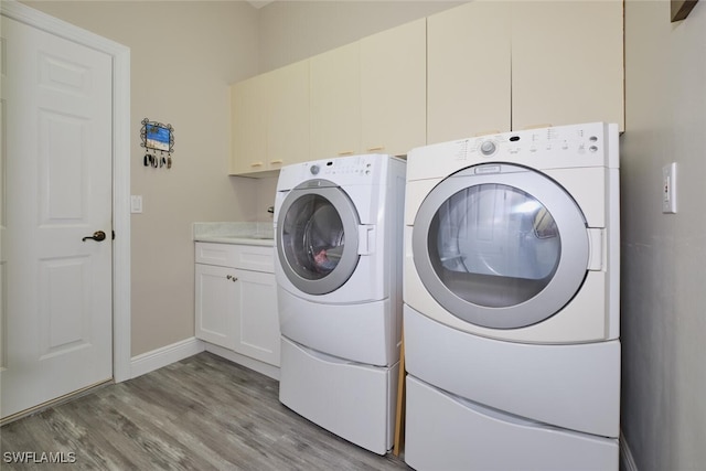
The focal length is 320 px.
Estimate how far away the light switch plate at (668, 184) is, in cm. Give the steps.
Edges: (669, 163), (669, 213)
Real size ≈ 13.3 cm
Size in pixels = 213 − 163 = 50 px
Depth = focal length × real size ÷ size in pixels = 320 × 13.3 ÷ 50 = 85.1 cm
